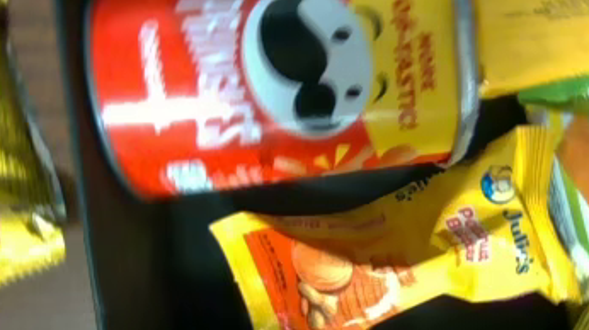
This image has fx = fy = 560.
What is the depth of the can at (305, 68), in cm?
14.3
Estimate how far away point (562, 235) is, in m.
0.20
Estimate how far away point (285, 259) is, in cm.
18.7
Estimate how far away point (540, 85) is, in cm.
19.5
